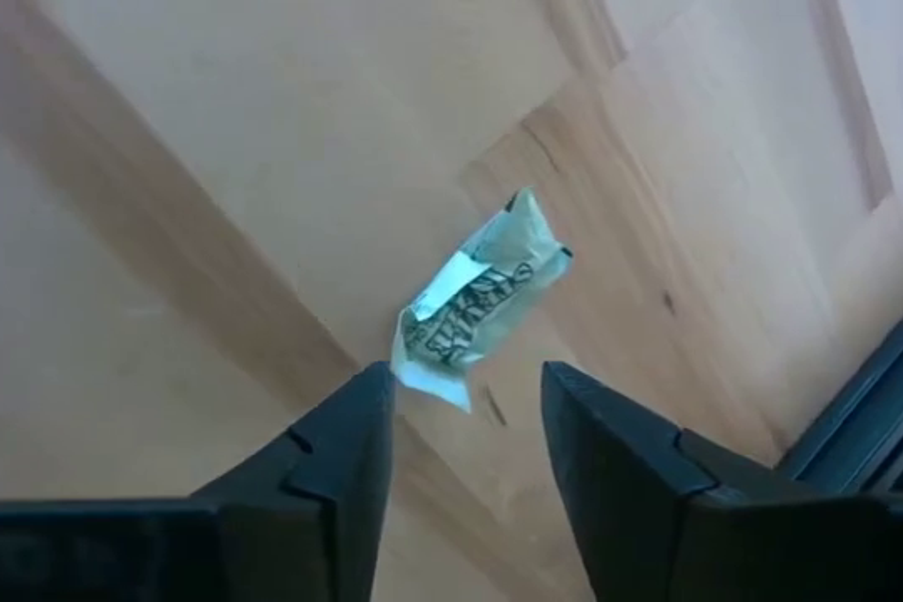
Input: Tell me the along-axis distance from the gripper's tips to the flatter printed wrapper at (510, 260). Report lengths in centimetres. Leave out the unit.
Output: 2.5
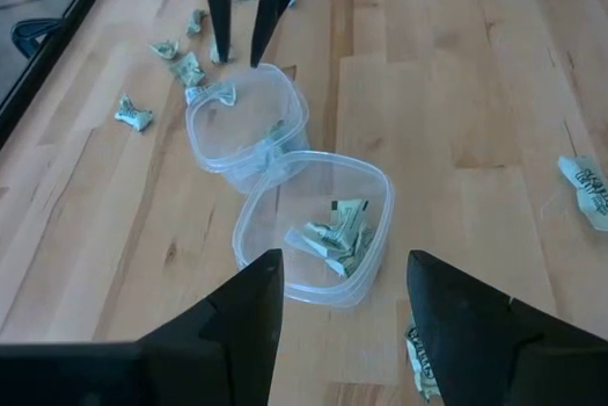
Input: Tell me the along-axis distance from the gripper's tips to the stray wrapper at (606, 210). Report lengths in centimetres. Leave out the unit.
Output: 10.4
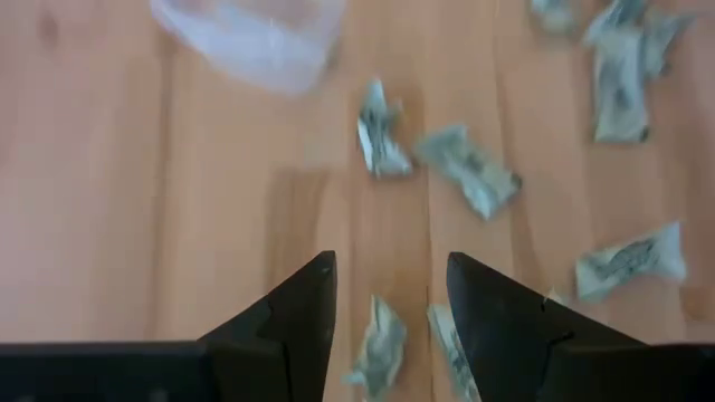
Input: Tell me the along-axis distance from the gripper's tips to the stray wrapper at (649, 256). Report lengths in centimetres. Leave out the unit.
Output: 6.9
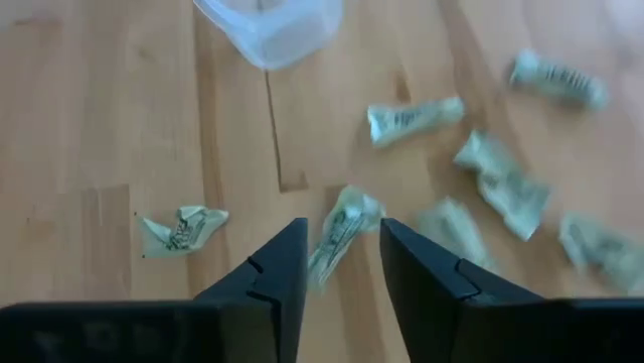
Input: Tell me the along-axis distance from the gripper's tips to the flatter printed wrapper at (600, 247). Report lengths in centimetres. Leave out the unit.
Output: 5.3
